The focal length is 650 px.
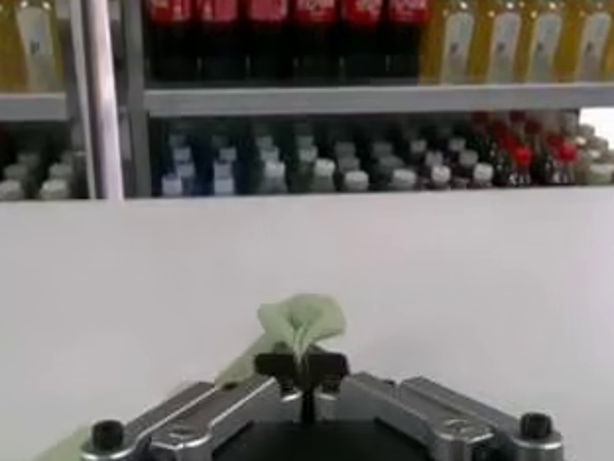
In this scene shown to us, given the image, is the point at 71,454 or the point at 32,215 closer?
the point at 71,454

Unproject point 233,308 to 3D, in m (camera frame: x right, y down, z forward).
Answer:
(-0.041, 0.042, 0.356)

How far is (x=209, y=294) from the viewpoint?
0.365m

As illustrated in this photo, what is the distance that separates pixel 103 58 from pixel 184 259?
510 millimetres

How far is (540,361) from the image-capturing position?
0.330 metres

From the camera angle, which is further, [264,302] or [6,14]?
[6,14]

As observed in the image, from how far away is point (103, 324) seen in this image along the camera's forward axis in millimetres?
336

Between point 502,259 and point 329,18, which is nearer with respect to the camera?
point 502,259

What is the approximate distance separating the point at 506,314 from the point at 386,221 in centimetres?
11.8

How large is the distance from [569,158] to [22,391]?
1.007m

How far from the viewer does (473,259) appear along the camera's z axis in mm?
417

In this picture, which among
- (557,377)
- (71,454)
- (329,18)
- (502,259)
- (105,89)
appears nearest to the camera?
(71,454)

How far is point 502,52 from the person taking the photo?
1.022 m

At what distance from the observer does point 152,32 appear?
934mm

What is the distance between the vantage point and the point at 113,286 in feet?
1.208

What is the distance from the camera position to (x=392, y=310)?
362mm

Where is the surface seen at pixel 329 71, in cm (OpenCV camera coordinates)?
(3.3, -24.4, 100.4)

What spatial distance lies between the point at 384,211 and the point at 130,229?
0.579ft

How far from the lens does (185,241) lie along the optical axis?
0.415m

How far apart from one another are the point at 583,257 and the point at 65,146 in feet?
3.154

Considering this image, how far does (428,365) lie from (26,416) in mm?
186

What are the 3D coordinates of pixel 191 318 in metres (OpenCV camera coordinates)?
(-0.062, 0.046, 0.346)

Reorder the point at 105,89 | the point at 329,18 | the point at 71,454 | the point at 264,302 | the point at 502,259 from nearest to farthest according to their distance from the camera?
the point at 71,454, the point at 264,302, the point at 502,259, the point at 105,89, the point at 329,18
